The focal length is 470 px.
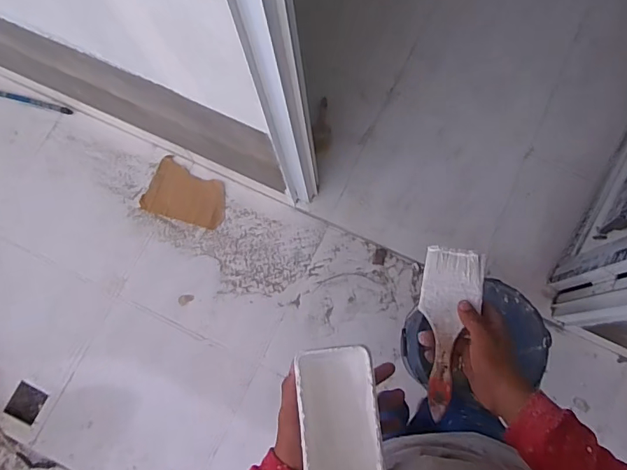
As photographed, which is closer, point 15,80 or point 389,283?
point 389,283

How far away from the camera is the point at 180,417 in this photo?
4.752ft

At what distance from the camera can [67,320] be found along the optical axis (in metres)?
1.545

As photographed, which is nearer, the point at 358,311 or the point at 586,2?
the point at 358,311

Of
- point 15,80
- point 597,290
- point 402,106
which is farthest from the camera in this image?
point 15,80

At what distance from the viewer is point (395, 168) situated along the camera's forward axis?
4.951 ft

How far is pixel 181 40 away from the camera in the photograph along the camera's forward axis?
831 mm

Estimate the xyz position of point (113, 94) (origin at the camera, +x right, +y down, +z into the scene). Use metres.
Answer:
(-0.562, -0.395, 1.356)

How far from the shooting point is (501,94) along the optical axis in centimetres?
157.4

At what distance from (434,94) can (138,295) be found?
118.0cm

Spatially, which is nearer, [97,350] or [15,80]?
[97,350]

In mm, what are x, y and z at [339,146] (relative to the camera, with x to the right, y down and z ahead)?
(90, -290, 1533)

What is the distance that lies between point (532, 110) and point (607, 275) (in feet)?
2.162

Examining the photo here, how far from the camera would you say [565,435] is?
1.459 feet

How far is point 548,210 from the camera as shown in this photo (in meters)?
1.431

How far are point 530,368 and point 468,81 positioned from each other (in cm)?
101.2

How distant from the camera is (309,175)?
1275 mm

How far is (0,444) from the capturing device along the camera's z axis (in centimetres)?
149.8

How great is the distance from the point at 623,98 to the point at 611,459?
146.2 centimetres

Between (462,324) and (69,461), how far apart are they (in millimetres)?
1416

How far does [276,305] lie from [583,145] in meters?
1.118

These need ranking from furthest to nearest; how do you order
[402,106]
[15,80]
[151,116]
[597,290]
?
[15,80], [402,106], [151,116], [597,290]

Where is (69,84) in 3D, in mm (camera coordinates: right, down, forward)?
(-701, -434, 1398)
